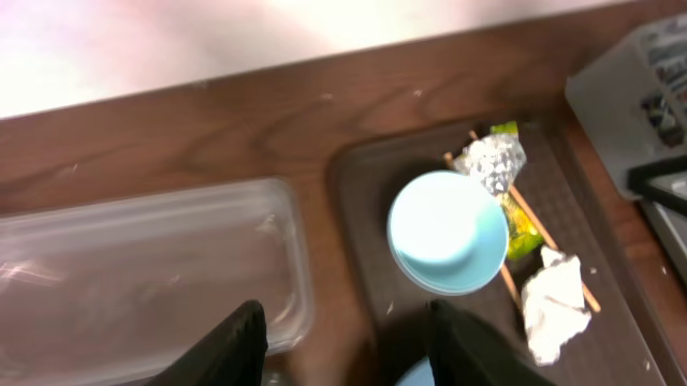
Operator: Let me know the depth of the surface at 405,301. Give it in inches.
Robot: 14.2 inches
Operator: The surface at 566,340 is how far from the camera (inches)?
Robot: 13.5 inches
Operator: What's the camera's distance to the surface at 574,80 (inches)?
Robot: 17.6 inches
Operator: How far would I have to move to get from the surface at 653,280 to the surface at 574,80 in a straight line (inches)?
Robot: 10.1 inches
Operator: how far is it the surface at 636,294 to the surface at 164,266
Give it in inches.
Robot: 19.7 inches
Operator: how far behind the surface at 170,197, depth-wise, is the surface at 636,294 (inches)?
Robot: 3.7 inches
